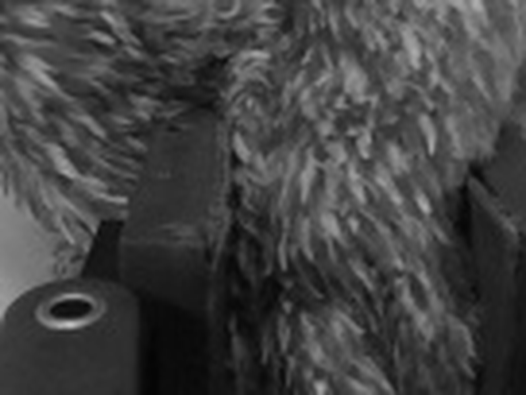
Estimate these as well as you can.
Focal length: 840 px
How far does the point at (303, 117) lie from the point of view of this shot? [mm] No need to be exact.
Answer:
87 millimeters
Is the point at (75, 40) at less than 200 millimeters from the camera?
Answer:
yes
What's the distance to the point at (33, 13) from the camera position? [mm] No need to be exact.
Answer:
88 millimeters
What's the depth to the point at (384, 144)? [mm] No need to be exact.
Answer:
84 millimeters
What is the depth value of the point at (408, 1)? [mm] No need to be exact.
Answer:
86 millimeters
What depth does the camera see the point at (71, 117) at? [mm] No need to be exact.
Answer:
90 millimeters
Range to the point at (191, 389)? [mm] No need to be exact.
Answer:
75 millimeters
